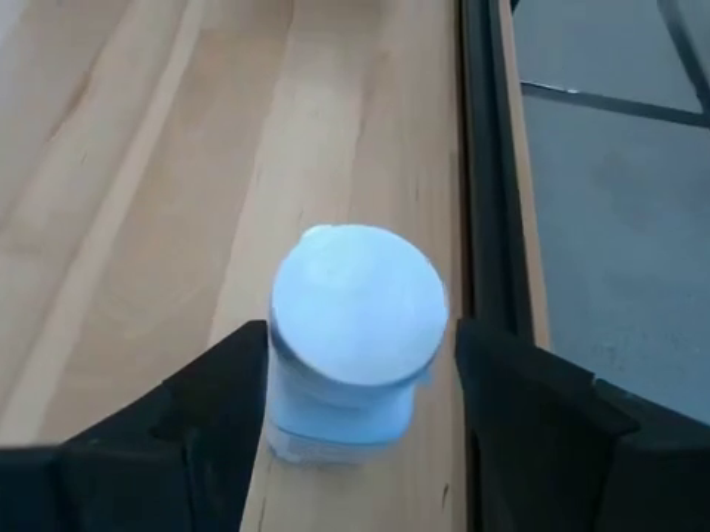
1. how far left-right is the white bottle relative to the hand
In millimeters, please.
Left 3 mm.
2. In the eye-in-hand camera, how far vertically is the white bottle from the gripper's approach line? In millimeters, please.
Up 12 mm.
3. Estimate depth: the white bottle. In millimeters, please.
106 mm.
